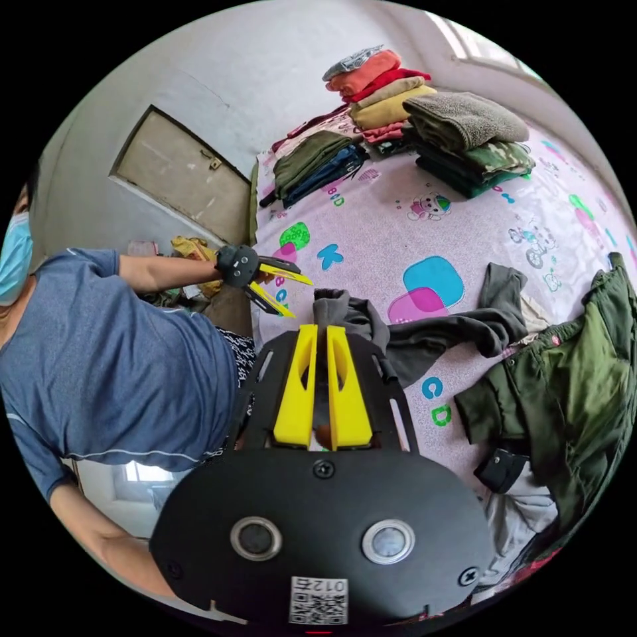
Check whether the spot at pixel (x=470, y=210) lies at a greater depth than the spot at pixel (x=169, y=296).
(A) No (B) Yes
(A) No

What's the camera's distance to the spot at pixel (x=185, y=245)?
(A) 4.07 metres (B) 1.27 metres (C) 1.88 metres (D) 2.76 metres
(C) 1.88 metres

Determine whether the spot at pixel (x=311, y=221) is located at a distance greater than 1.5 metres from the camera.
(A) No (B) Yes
(A) No

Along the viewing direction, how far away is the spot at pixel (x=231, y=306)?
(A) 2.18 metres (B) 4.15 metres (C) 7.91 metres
(A) 2.18 metres

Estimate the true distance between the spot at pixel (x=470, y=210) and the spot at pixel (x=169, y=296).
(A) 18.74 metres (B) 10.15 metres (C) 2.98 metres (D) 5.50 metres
(C) 2.98 metres

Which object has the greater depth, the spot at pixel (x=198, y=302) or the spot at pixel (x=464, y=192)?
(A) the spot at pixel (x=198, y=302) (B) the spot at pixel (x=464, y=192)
(A) the spot at pixel (x=198, y=302)

